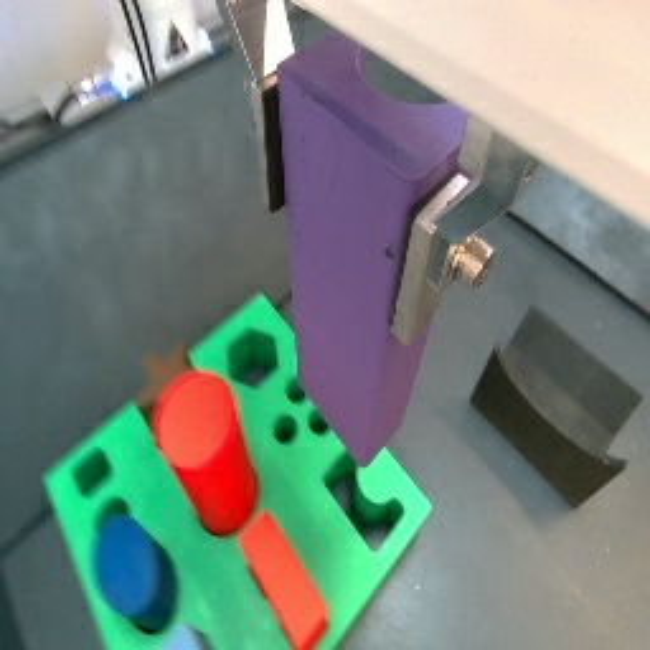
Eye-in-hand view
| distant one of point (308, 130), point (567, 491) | Point (567, 491) |
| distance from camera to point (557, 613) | 32.8 centimetres |
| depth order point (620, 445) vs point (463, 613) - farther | Point (620, 445) |
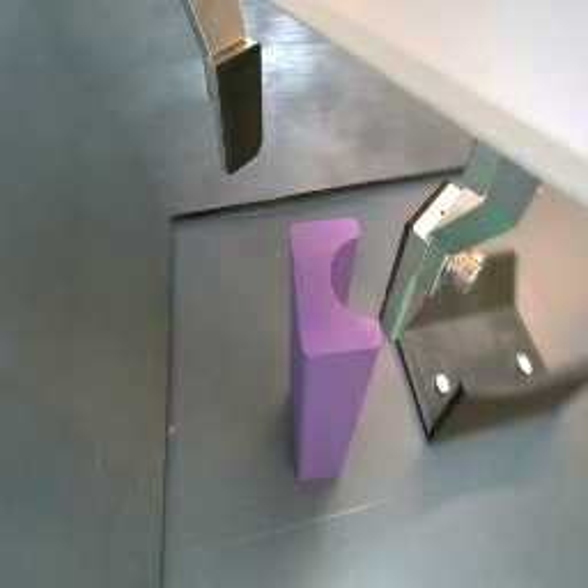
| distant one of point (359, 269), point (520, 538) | Point (359, 269) |
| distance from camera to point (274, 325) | 33.7 centimetres |
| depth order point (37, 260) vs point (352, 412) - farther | Point (37, 260) |
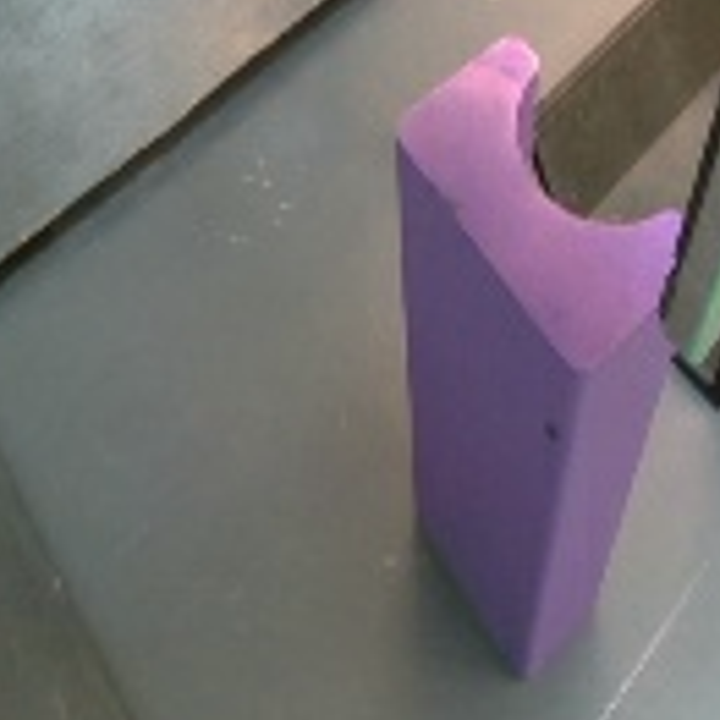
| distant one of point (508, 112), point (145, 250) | Point (145, 250) |
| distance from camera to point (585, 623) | 28.5 centimetres |
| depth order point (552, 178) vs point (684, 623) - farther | Point (552, 178) |
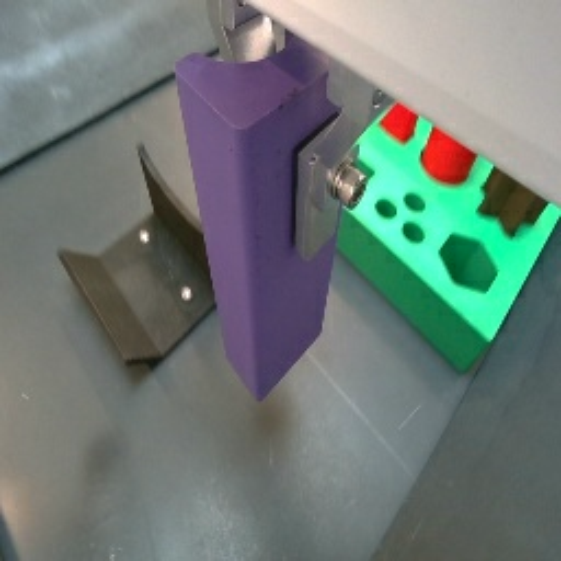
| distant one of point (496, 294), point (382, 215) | Point (382, 215) |
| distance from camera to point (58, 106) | 43.6 centimetres |
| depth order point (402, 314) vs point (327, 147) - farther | Point (402, 314) |
